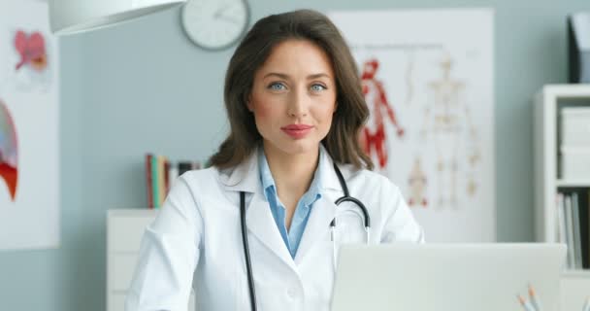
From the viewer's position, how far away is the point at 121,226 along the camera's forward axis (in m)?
3.59

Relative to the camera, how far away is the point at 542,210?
3.52m

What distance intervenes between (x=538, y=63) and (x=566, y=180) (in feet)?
1.99

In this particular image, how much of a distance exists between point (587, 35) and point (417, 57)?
2.46 feet

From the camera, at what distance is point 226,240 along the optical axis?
1.68 metres

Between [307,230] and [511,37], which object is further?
[511,37]

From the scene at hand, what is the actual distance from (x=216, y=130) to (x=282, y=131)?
234cm

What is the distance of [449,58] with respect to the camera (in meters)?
3.85

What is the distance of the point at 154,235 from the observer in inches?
62.9

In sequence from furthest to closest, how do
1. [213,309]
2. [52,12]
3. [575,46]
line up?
[575,46], [213,309], [52,12]

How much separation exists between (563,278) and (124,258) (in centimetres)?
183

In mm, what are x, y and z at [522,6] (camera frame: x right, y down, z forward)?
(1027, -672, 3797)

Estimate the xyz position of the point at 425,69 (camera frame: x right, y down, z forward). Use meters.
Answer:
(0.60, -0.39, 3.86)

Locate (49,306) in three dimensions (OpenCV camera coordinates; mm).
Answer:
(-1100, 678, 3779)

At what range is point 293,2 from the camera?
395cm

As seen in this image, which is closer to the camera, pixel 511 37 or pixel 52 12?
pixel 52 12

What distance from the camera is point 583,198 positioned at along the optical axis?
136 inches

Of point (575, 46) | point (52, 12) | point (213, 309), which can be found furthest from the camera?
point (575, 46)

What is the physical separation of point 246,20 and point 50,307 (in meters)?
1.58

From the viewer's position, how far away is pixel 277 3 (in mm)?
3941

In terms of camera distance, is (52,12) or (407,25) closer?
(52,12)

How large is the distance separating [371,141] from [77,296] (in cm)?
155

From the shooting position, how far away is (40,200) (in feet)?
12.3
